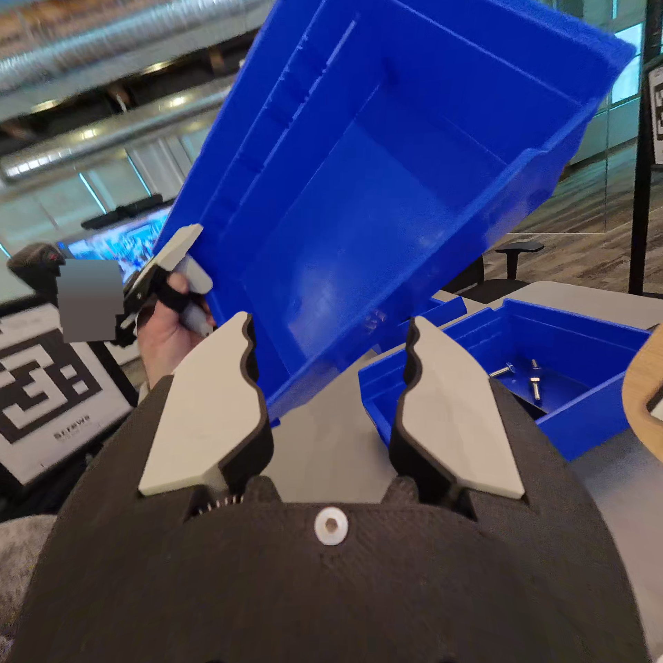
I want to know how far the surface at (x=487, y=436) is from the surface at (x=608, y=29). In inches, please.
279.9

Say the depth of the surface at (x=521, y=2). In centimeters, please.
12.4

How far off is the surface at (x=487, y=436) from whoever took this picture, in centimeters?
7.1

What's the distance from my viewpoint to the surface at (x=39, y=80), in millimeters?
2261

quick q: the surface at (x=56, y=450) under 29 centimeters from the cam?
No

